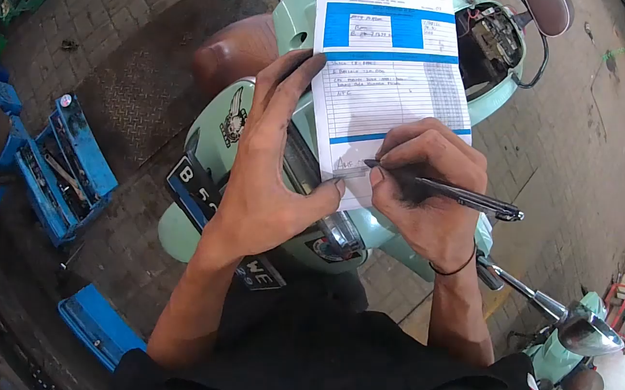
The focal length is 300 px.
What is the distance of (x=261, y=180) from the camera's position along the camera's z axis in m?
0.211

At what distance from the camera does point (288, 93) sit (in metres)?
0.212

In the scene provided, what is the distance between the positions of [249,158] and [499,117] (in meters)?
1.886

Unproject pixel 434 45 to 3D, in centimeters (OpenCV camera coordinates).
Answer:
(11.7, -14.2, 24.3)

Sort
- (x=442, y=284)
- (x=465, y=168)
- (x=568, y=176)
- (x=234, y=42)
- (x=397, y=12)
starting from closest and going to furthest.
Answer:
(x=465, y=168)
(x=397, y=12)
(x=442, y=284)
(x=234, y=42)
(x=568, y=176)

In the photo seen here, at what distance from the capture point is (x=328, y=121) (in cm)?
24.1

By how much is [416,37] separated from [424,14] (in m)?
0.027

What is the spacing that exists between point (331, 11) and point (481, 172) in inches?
6.81

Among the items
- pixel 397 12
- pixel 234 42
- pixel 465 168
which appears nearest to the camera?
pixel 465 168

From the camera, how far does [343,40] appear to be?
0.231m

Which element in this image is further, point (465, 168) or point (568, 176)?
point (568, 176)

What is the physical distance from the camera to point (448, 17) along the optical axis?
235 mm

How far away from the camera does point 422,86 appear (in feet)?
0.812

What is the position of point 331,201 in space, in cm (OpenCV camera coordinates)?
(1.4, 0.5, 22.3)

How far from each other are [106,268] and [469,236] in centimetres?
157.4

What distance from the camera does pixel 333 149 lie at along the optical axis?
248 mm

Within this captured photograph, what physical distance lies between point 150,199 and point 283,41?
1226 millimetres

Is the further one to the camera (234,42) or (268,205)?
(234,42)

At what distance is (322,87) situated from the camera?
24.0 cm

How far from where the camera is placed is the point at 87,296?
1.101 m

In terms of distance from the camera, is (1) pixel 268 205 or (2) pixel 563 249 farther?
(2) pixel 563 249

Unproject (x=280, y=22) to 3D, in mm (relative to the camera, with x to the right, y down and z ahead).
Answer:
(-40, -206, 314)

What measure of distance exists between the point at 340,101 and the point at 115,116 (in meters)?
1.388
